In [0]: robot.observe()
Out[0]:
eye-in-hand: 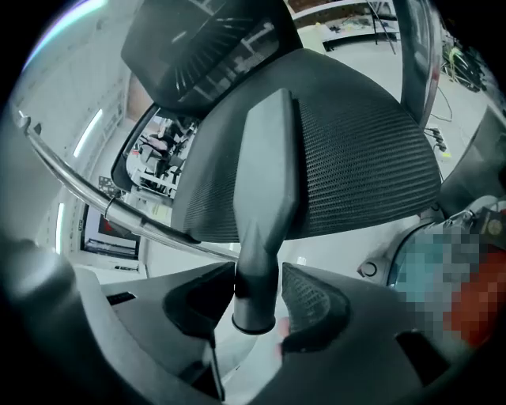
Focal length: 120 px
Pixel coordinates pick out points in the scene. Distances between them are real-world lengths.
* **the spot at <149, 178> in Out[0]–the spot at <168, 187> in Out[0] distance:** 130.9cm
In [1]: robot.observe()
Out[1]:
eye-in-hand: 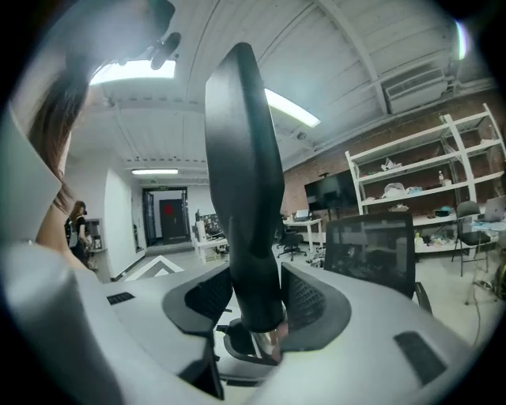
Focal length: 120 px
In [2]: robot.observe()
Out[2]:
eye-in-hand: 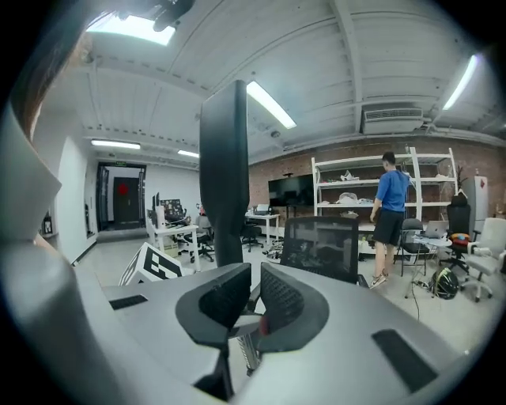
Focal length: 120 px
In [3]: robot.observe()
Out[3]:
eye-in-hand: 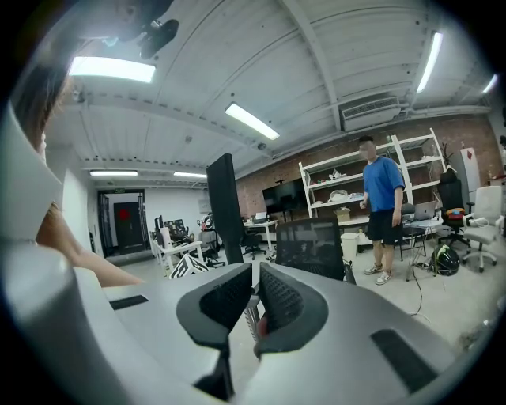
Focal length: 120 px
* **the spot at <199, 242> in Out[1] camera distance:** 168.5cm
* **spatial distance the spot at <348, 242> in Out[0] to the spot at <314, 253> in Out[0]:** 21.6cm
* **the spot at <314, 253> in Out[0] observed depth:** 67.4cm
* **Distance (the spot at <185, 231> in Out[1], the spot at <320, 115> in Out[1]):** 644.9cm
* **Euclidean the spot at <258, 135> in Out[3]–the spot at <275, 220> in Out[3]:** 248.1cm
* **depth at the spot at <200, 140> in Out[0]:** 31.1cm
